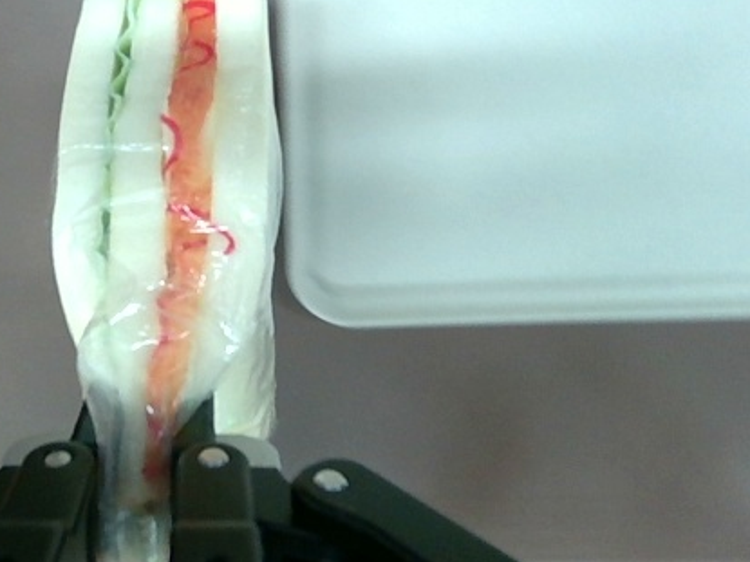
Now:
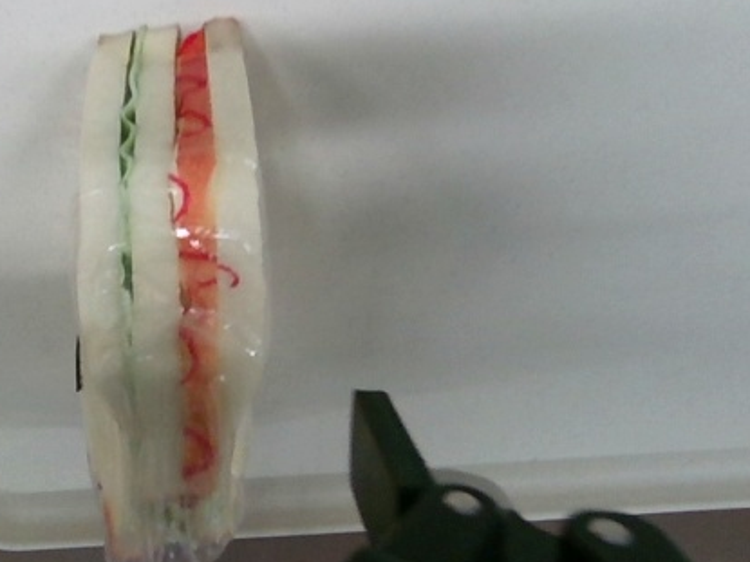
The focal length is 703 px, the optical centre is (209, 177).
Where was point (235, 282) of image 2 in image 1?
moved
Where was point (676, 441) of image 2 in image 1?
out of view
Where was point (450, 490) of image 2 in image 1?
on the gripper
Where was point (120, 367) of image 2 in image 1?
moved
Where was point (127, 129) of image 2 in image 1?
moved
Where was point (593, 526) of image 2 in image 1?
on the gripper
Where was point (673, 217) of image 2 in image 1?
out of view
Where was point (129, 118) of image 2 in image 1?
moved
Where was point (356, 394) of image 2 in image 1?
on the gripper
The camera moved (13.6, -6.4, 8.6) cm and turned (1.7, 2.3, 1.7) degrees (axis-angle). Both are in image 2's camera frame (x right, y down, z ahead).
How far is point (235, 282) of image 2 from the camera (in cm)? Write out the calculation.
In image 1: it moved, so can't triangulate
Depth by eye ~ 16.1 cm
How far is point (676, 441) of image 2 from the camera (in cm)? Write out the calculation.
In image 1: out of view, so can't triangulate
Depth by eye ~ 27.5 cm
